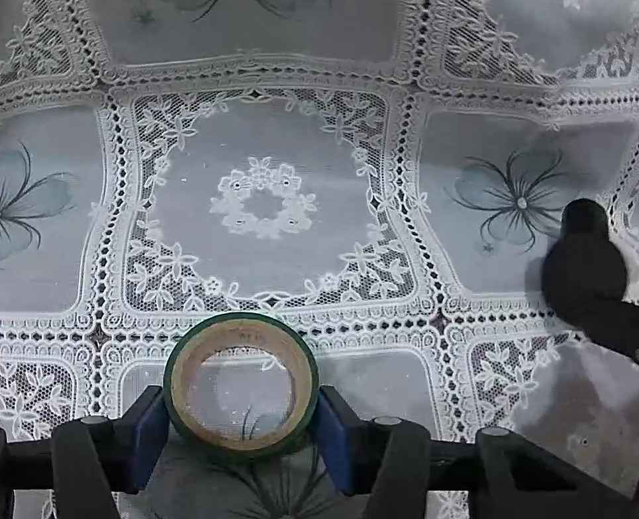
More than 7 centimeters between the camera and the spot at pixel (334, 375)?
Yes

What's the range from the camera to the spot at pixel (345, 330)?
17.6 centimeters

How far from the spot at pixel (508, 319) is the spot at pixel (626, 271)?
5.4 centimeters

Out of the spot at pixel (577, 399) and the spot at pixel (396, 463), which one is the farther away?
The spot at pixel (577, 399)

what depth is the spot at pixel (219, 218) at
19.7 centimeters

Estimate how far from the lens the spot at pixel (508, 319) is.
18.7 centimeters

